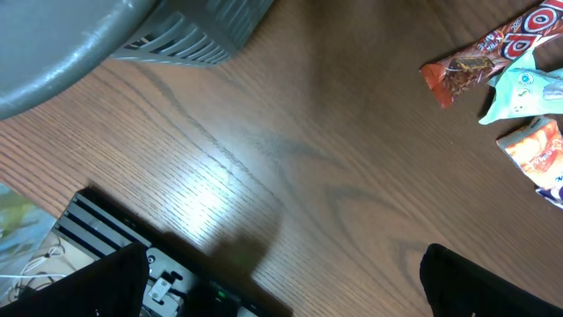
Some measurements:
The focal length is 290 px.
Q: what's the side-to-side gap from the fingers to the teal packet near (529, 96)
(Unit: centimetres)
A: I'd say 24.6 cm to the right.
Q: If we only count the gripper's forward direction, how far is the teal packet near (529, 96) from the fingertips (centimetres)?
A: It's 21.2 cm.
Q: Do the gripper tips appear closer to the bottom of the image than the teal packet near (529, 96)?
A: Yes.
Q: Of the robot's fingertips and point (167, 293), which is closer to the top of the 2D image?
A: The robot's fingertips are closer to the top edge than point (167, 293).
